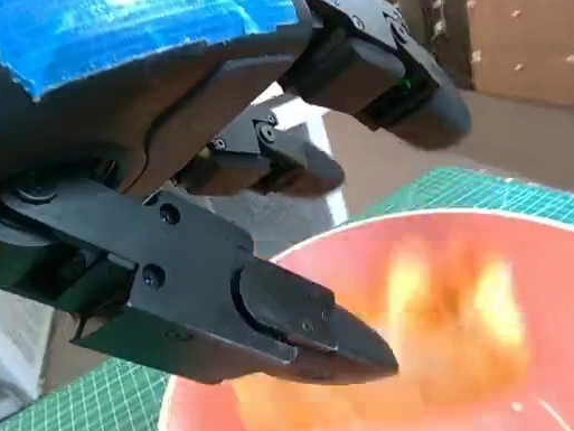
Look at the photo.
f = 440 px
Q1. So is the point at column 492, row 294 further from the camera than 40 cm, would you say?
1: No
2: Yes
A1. 1

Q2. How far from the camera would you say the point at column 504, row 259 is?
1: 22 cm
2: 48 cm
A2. 1

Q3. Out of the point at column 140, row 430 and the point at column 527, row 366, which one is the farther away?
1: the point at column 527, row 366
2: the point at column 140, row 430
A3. 2

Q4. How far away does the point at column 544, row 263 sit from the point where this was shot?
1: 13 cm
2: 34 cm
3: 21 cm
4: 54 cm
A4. 3

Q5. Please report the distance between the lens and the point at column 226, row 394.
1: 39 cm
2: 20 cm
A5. 2

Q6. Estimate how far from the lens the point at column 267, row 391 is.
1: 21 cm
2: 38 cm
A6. 1

